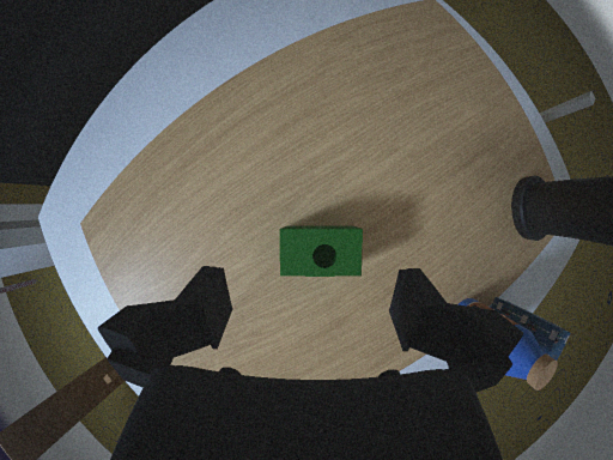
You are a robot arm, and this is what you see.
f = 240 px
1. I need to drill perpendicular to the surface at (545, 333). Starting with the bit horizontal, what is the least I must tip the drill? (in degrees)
0°
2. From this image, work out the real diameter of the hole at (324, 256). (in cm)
2 cm
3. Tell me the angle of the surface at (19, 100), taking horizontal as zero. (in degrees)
90°
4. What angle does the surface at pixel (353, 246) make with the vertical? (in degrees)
90°
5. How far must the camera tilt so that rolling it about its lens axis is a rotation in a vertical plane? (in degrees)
86°
